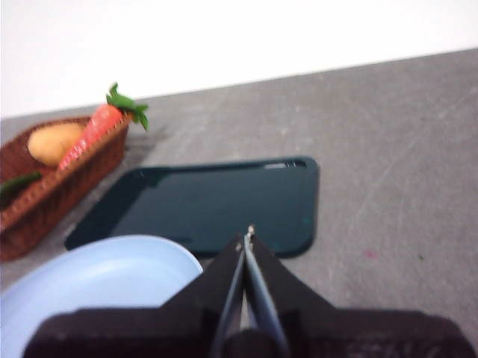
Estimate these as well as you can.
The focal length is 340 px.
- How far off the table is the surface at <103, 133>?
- 6.3 cm
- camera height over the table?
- 21.8 cm
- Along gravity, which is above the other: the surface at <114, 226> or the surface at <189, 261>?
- The surface at <189, 261>
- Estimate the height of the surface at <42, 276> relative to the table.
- 2.1 cm
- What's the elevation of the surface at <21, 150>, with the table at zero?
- 4.9 cm
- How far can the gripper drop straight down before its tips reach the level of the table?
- 12.6 cm
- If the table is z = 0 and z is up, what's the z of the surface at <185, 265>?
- 1.7 cm
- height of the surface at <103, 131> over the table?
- 6.4 cm
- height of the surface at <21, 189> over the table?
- 1.6 cm
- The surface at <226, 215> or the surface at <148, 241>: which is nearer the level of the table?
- The surface at <226, 215>
